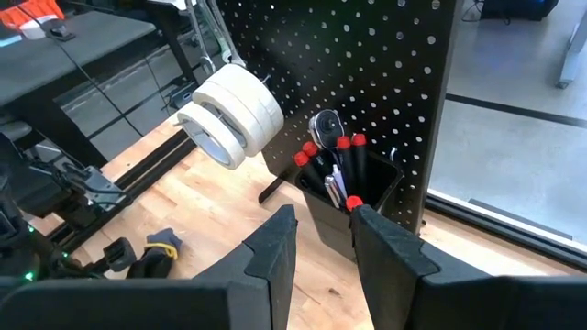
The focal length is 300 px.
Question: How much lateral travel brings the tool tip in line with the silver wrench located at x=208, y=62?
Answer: Left: 12.5 cm.

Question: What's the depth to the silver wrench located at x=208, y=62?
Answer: Around 37.4 cm.

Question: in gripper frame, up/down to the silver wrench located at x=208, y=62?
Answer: Up: 4.6 cm.

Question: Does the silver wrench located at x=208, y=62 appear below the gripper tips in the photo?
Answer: No.

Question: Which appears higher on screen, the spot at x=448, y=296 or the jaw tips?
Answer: The jaw tips.

